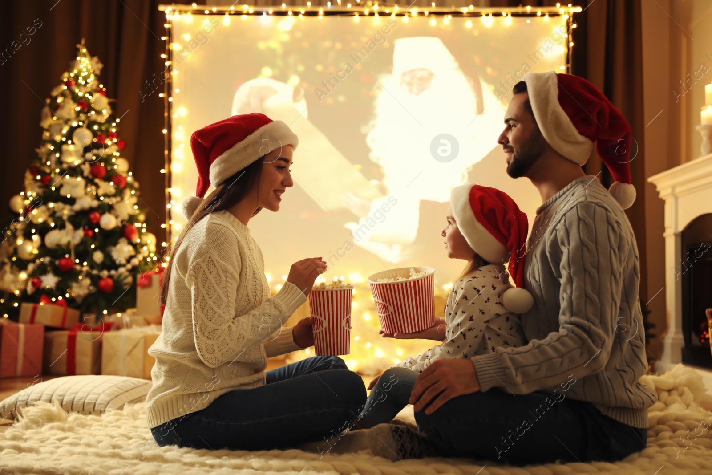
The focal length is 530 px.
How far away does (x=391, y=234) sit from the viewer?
3.63 meters

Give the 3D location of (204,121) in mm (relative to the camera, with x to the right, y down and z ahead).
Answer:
(-1048, -801, 3646)

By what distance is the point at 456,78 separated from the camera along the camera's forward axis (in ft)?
12.0

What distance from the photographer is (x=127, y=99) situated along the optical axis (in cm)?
456

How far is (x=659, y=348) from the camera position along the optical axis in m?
4.08

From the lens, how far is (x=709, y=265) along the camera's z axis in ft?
11.3

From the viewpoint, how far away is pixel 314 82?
3678 millimetres

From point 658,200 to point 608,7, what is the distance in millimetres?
1627

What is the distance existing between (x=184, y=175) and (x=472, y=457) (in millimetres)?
2890

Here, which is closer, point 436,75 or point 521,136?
point 521,136

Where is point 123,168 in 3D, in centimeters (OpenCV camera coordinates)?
(-176, -53, 401)

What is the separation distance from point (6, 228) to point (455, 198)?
3.69 metres

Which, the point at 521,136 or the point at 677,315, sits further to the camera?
the point at 677,315

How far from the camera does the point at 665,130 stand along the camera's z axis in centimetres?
432

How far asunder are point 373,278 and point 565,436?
71 cm

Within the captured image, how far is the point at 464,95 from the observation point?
3633 millimetres

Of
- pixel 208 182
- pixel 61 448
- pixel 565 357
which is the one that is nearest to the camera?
pixel 565 357

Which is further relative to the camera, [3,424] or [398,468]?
[3,424]

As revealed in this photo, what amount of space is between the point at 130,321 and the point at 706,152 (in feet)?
12.4

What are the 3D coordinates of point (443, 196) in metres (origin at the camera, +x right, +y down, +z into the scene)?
(0.60, -0.28, 3.63)

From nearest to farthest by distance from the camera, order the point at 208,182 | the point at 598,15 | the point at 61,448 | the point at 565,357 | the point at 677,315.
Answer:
the point at 565,357
the point at 61,448
the point at 208,182
the point at 677,315
the point at 598,15

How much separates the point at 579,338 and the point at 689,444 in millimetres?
583

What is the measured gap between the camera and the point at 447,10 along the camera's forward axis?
3674mm
